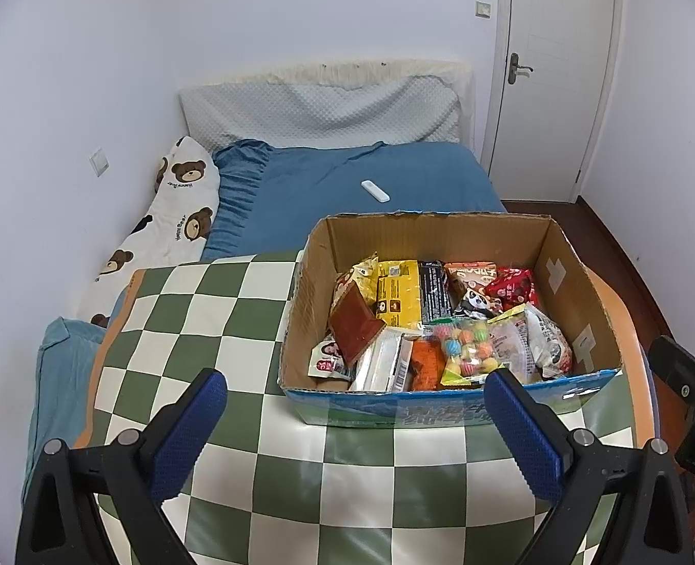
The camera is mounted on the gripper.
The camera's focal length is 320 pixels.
- What distance separates the spot at (425, 218) from the camera?
- I'd estimate 40.4 centimetres.
- quick q: the spot at (252, 277) farther from cam than the spot at (177, 160)?
- No
- What distance is the spot at (447, 229) from the camera at?
- About 41.1 centimetres.
- Compare the depth of the spot at (355, 325) and the spot at (243, 169); which is closer to the camera?
- I'd say the spot at (355, 325).
- I'd like the distance from the camera to the spot at (373, 520).
- 26.4 centimetres.
